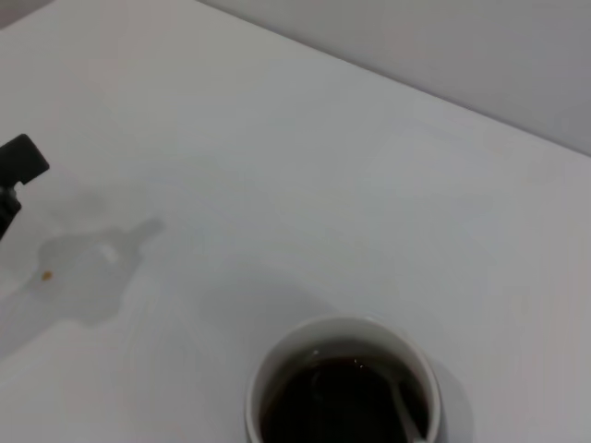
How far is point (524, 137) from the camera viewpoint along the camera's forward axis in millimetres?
426

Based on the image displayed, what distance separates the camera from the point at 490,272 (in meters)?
0.357

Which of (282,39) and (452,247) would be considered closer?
(452,247)

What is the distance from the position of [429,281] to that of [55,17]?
0.506 m

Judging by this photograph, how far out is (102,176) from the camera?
1.459 ft

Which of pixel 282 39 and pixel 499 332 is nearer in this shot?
pixel 499 332

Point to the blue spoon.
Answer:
(406,412)

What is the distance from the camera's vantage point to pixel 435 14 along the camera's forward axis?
1.329ft

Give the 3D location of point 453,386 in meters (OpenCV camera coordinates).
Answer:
(0.084, 0.091, 0.313)

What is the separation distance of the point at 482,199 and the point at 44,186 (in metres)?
0.332

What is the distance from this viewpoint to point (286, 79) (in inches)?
19.77

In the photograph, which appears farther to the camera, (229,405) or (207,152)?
(207,152)

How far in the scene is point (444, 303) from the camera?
345 mm

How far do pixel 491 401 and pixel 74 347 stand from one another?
24.8 centimetres

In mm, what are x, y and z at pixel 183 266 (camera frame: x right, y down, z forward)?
(-81, 29, 381)

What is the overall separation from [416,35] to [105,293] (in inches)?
11.65

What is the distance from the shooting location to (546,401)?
30.4 centimetres

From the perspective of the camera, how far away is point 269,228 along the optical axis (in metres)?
0.394
